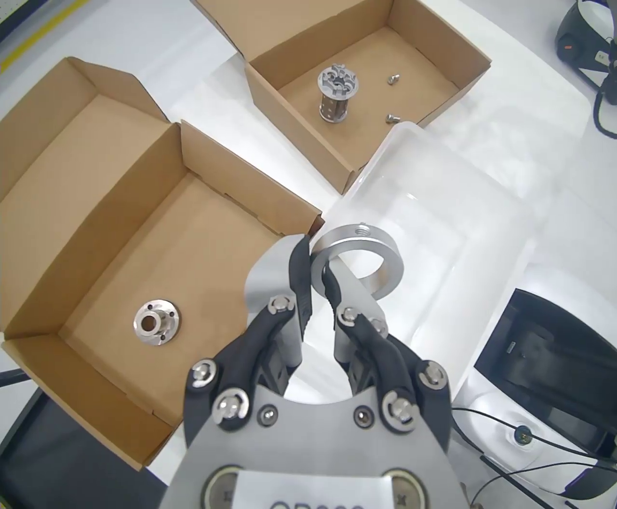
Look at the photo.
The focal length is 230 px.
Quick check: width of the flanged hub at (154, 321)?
54mm

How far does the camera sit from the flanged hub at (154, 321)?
294mm

